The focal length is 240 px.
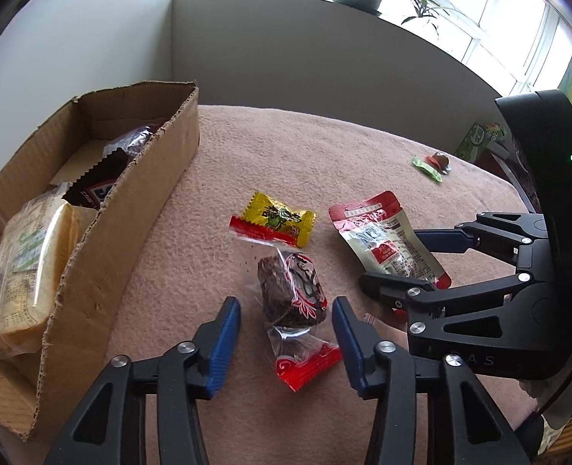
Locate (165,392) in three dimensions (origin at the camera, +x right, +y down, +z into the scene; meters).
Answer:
(-0.036, 0.048, 0.052)

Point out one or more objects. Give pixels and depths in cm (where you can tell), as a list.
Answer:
- cardboard box [99,224]: 7.5 cm
- windows [482,37]
- worktop [329,148]: 23.1 cm
- plain grey wall [310,59]: 52.3 cm
- white wall [80,44]
- clear-wrapped cake [290,289]

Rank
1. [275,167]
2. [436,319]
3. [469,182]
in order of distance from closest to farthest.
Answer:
[436,319] → [275,167] → [469,182]

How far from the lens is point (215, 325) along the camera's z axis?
90 millimetres

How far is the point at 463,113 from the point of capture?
61.7cm

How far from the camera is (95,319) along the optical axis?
8.0 cm

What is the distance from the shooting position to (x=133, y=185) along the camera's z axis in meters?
0.10

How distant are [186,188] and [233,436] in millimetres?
168

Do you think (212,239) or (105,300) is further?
(212,239)

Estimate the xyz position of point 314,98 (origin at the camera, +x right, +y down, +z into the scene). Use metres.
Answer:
(0.086, -0.406, 0.627)

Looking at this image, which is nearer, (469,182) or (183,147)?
(183,147)

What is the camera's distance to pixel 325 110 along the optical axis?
2.172 feet

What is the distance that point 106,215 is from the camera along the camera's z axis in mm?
80

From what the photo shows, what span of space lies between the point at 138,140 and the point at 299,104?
616 mm

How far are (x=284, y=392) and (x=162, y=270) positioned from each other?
0.324 feet

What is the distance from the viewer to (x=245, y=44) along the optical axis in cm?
47.3

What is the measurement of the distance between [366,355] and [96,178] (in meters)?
0.14

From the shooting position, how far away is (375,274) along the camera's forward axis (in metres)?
0.14
